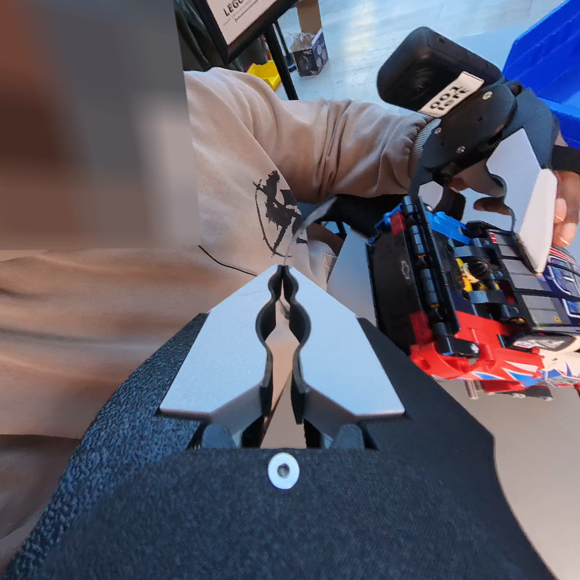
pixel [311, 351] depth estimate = 81 mm
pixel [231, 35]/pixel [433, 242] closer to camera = pixel [433, 242]
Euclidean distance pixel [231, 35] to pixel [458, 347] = 686 mm
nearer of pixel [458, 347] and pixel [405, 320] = pixel [458, 347]
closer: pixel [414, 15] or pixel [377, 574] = pixel [377, 574]
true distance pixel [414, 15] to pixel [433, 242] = 2536 mm
